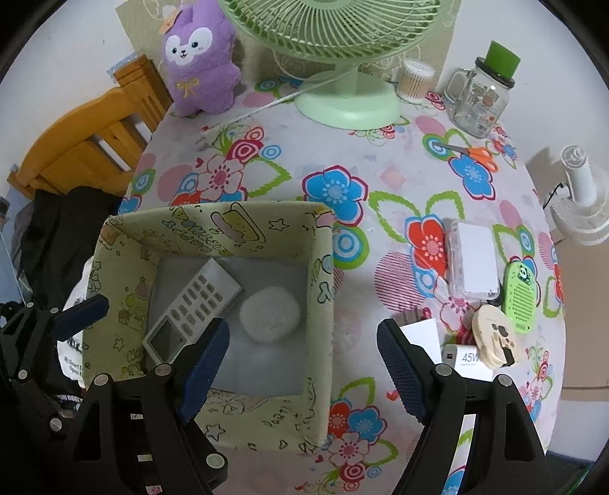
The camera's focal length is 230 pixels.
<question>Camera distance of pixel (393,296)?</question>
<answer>Pixel (393,296) sits 21.9 centimetres from the camera.</answer>
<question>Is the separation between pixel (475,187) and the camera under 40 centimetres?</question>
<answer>Yes</answer>
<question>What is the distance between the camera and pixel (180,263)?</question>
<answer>From the lens, pixel (180,263) is about 22.8 centimetres away.</answer>
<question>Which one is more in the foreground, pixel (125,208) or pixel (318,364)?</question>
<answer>When pixel (125,208) and pixel (318,364) are compared by distance to the camera, the closer is pixel (318,364).</answer>
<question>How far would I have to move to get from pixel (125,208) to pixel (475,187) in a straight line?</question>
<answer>Taking depth into account, pixel (125,208) and pixel (475,187) are 51.7 centimetres apart.</answer>
